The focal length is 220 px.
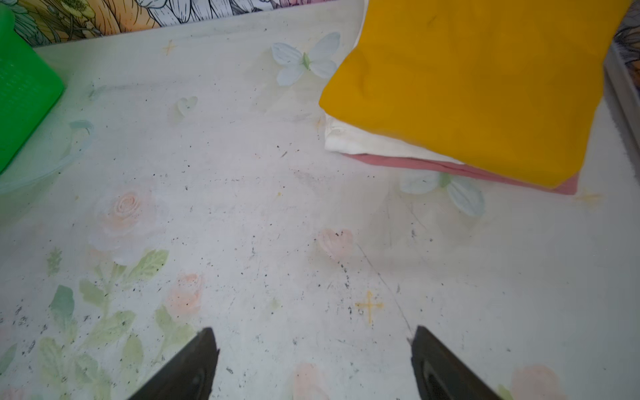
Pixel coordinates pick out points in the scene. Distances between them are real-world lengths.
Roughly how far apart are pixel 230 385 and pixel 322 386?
3.53 inches

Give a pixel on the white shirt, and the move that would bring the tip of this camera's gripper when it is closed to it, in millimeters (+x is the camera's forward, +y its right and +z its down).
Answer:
(360, 140), offset (146, 51, -121)

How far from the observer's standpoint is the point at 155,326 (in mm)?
245

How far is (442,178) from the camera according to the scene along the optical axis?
9.53 inches

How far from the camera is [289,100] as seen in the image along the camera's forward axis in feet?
1.010

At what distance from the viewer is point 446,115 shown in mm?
189

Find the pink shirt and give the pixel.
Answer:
(569, 186)

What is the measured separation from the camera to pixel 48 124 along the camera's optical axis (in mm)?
375

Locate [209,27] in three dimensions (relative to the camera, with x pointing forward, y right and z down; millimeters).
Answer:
(384, -179, -294)

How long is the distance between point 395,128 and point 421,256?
0.118 metres

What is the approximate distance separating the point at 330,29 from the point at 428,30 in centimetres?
18.7

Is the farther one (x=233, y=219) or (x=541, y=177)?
(x=233, y=219)

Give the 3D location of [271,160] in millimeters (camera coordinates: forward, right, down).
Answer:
(284, -53, -59)

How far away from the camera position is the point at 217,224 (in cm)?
26.9

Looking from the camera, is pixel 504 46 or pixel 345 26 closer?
pixel 504 46

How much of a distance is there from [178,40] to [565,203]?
572mm

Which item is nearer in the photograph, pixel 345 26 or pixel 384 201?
pixel 384 201

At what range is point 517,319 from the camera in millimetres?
196

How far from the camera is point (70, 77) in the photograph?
1.325 feet
